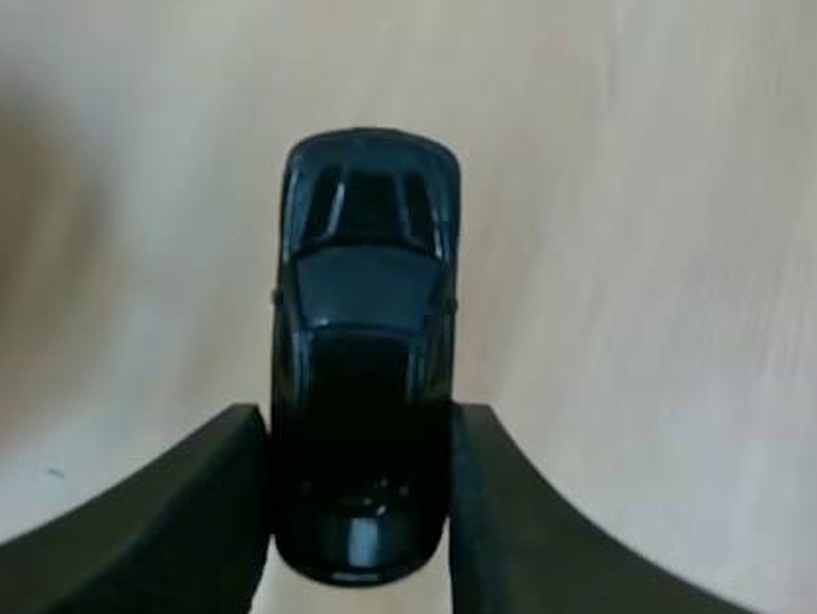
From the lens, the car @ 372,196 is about 11 cm away.
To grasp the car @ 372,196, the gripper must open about 3 cm.
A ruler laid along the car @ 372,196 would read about 7 cm.
